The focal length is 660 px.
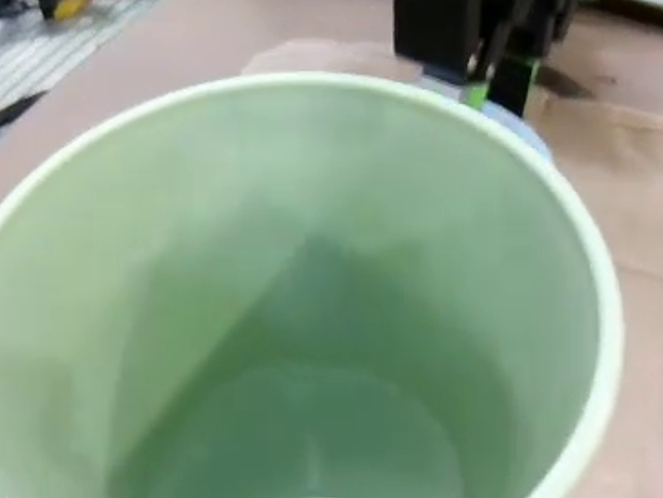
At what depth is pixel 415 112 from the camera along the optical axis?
0.111 m

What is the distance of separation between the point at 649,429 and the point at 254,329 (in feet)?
0.568

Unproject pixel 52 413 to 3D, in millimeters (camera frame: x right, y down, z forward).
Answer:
(-49, 28, 106)

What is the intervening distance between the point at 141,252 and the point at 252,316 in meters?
0.031

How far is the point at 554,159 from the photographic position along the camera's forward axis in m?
0.338

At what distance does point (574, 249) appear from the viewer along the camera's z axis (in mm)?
89

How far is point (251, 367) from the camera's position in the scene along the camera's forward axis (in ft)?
0.491

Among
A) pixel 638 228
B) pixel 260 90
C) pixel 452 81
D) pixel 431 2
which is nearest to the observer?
pixel 260 90

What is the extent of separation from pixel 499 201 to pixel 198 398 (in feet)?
0.266

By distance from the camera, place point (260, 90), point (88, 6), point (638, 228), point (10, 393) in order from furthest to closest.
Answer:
1. point (88, 6)
2. point (638, 228)
3. point (260, 90)
4. point (10, 393)

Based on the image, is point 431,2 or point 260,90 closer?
point 260,90

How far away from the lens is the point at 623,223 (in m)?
0.307

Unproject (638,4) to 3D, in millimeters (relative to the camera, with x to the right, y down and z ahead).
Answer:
(257, -207, 489)

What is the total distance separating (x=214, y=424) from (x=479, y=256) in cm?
7.6

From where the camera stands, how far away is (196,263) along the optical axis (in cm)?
13.0

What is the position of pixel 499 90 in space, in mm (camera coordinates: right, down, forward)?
(74, -70, 279)

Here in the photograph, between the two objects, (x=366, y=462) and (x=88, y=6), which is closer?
(x=366, y=462)

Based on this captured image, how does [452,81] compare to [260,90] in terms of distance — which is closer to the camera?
[260,90]

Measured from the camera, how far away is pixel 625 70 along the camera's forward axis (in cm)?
41.6

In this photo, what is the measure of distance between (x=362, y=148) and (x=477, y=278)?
0.031 metres

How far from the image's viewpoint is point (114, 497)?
0.122 metres

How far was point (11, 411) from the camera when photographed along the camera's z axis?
93 millimetres
